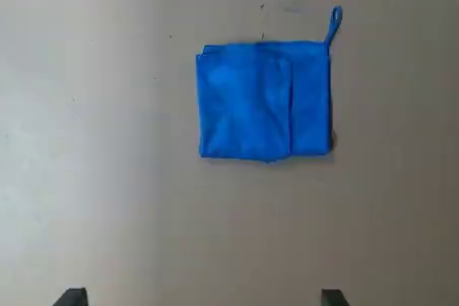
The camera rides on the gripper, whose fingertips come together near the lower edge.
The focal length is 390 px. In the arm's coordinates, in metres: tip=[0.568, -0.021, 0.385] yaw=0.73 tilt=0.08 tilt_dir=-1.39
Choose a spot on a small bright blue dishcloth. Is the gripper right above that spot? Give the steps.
Small bright blue dishcloth: pixel (264, 92)
Going straight down, the gripper lands at: (234, 146)
Offset right in the picture ≈ 0.039 m
Offset up in the picture ≈ 0.069 m
Picture right, in the arm's axes = (cos(yaw), sin(yaw)) = (cos(0.73), sin(0.73)) = (0.745, 0.667)
Picture up, in the arm's axes = (-sin(yaw), cos(yaw)) = (-0.667, 0.745)
Move = offset right × picture right + offset up × picture up = 0.039 × (0.745, 0.667) + 0.069 × (-0.667, 0.745) = (-0.017, 0.077) m
Goal = tip + move = (0.568, -0.021) + (-0.017, 0.077) = (0.551, 0.056) m
Distance to move = √((-0.017)² + 0.077²) = 0.079 m
Lined up (within 0.02 m)? 0.079 ≥ 0.02, so no
